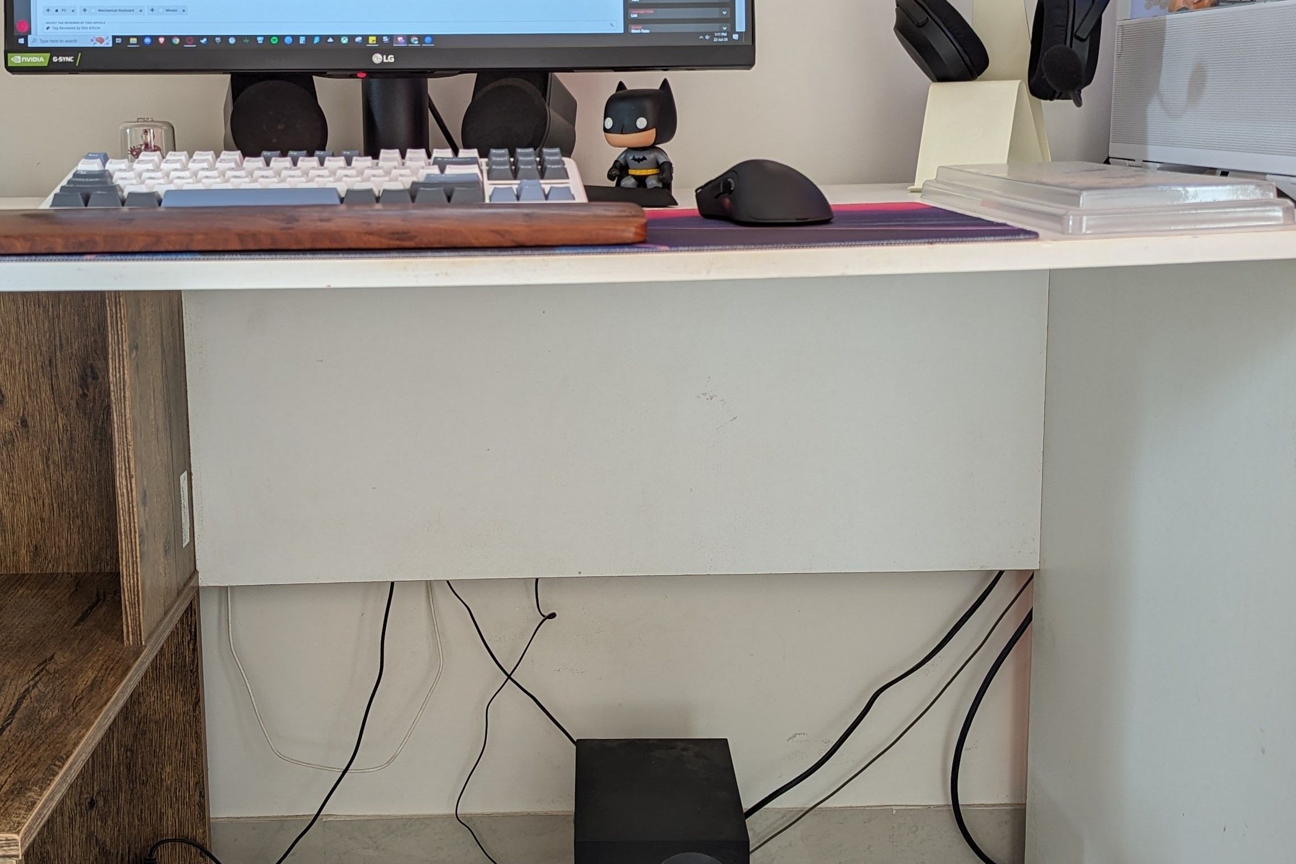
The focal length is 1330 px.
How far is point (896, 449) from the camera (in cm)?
131.6
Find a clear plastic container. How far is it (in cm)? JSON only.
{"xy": [1105, 200], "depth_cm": 82.8}
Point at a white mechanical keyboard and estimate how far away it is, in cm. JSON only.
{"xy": [319, 177], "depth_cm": 91.7}
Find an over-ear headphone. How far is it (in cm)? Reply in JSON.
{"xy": [1050, 12], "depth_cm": 111.5}
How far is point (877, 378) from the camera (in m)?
1.310
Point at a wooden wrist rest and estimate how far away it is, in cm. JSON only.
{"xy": [285, 230], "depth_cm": 79.2}
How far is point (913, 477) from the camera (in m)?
1.317
